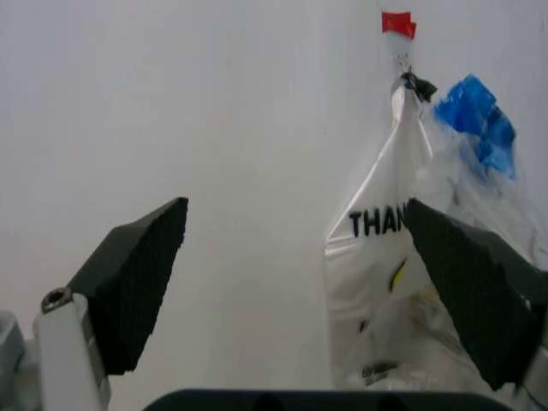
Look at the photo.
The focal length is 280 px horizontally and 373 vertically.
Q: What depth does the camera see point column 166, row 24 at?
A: 43.6 cm
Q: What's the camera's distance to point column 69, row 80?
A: 42.8 cm
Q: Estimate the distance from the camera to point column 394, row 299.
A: 48.2 cm
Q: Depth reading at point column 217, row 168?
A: 45.5 cm
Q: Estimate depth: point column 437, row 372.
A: 50.6 cm
